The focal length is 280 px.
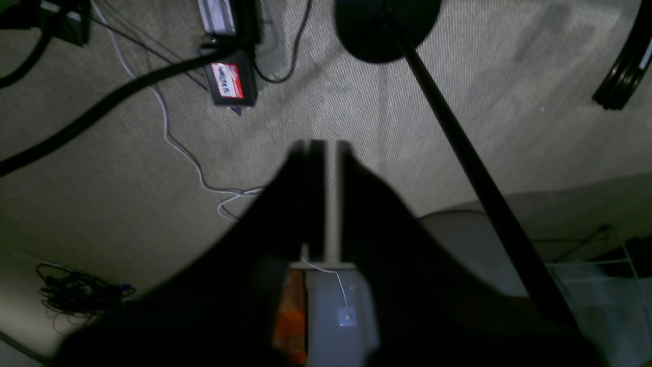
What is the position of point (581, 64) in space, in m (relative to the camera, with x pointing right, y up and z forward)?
(0.663, 0.309, 0.717)

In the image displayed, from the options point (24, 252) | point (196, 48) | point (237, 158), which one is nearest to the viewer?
point (196, 48)

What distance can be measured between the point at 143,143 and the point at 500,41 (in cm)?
99.9

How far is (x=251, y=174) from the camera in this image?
94.5cm

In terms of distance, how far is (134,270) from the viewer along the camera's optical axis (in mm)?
1420

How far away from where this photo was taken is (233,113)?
76.2 centimetres

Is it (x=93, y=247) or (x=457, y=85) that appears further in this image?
(x=93, y=247)

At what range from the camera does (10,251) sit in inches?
48.37

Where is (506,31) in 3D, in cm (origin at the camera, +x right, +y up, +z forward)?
(41.5, 35.3, 64.1)

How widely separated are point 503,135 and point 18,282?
7.794ft

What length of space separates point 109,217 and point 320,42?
1061 mm

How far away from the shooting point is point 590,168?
103.5cm

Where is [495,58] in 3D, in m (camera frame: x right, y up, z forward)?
(0.418, 0.311, 0.689)

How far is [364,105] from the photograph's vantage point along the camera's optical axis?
2.527 feet

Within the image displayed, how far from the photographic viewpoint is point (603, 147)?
950mm

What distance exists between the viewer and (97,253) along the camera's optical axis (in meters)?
1.278

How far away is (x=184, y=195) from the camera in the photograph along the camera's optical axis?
1.014 metres

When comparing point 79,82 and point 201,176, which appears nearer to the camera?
point 79,82

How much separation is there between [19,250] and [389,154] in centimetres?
167.1

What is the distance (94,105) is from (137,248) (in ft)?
2.559

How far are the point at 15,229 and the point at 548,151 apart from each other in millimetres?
2064

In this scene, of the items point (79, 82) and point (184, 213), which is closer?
point (79, 82)

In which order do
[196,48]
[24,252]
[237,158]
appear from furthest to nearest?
1. [24,252]
2. [237,158]
3. [196,48]
